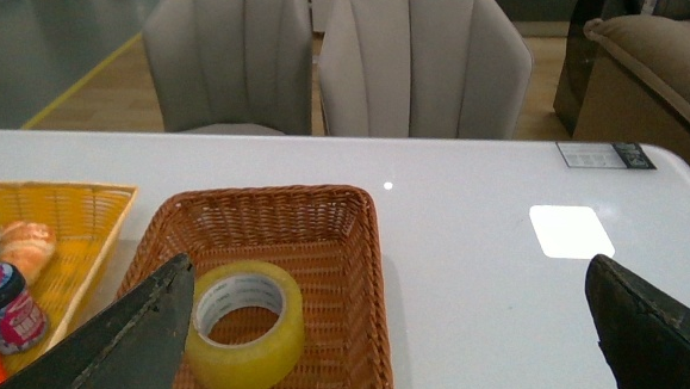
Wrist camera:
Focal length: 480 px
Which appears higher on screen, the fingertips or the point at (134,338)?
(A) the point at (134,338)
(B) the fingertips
(B)
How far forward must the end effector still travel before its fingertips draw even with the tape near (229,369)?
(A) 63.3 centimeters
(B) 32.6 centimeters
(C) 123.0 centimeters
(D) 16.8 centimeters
(D)
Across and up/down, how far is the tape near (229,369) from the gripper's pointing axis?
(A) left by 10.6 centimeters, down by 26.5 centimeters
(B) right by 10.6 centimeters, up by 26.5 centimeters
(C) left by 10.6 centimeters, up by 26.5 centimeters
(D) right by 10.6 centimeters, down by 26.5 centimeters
(A)
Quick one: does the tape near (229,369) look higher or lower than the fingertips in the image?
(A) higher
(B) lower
(B)
